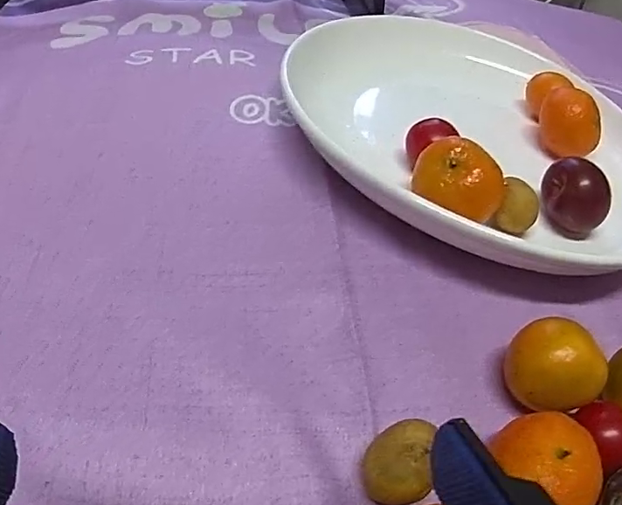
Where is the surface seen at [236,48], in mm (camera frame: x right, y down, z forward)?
(-49, -144, 357)

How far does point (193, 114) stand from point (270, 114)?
0.04 metres

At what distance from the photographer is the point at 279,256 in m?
0.23

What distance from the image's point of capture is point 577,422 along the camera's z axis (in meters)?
0.16

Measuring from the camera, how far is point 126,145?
0.27 m

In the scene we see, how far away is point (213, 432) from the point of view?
17.1 cm

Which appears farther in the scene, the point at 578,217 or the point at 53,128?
the point at 53,128

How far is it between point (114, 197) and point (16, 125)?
97 millimetres

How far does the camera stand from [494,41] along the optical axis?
1.269ft

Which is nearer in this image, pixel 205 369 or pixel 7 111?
pixel 205 369

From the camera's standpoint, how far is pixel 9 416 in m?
0.16

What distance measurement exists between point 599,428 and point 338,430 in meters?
0.10

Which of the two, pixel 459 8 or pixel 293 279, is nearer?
pixel 293 279

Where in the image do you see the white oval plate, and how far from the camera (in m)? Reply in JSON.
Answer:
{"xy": [342, 125], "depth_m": 0.304}

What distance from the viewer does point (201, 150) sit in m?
0.28

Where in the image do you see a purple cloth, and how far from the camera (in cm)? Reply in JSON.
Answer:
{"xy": [54, 248], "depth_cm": 21.5}

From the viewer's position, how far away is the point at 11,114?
0.920 ft

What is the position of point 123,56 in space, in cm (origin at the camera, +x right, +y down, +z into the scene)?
(-12.5, -13.8, 33.7)

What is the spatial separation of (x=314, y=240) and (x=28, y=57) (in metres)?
0.26
